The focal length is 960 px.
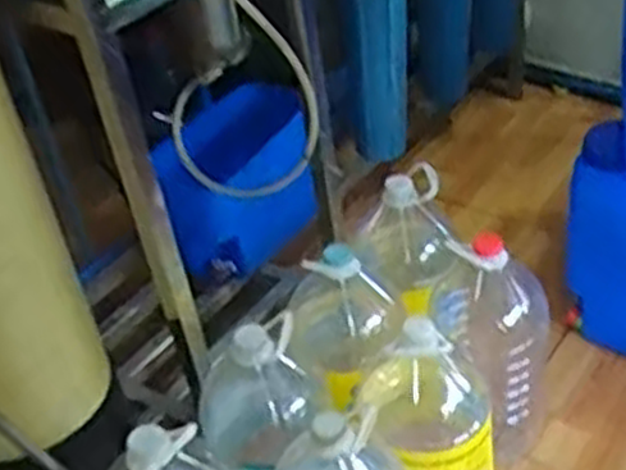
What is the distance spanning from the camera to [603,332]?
186.2cm

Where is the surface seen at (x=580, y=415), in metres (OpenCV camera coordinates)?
(0.505, 0.340, 1.746)

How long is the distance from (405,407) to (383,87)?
739mm

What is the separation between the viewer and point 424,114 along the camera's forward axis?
2593 millimetres

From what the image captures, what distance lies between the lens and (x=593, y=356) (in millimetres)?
1964

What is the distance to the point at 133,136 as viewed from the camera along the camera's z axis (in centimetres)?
128.8

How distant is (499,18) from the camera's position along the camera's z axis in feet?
8.098

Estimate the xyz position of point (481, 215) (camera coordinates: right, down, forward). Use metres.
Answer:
(0.428, -0.049, 2.400)

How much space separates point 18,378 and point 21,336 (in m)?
0.058

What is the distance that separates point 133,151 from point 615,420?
100.8cm

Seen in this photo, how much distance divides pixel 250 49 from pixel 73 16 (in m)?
0.627

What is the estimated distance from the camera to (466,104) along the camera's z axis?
2925 mm

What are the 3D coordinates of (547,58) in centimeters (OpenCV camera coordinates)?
(70.0, -52.8, 284.6)

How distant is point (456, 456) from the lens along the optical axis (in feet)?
4.538

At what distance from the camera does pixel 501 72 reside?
2.884 metres

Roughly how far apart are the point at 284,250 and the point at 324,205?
6.10 inches

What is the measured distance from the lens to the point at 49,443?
1.371 meters
